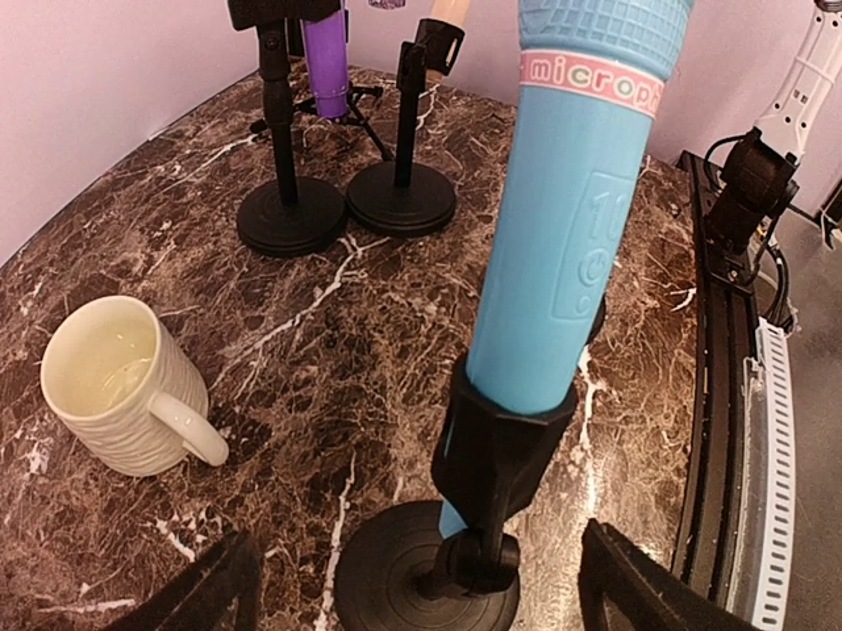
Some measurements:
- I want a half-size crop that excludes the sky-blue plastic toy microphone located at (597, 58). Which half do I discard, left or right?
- Right
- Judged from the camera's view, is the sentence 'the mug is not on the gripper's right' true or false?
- True
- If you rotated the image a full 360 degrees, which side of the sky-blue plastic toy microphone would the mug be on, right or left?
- Left
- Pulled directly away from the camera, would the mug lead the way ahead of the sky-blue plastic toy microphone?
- Yes
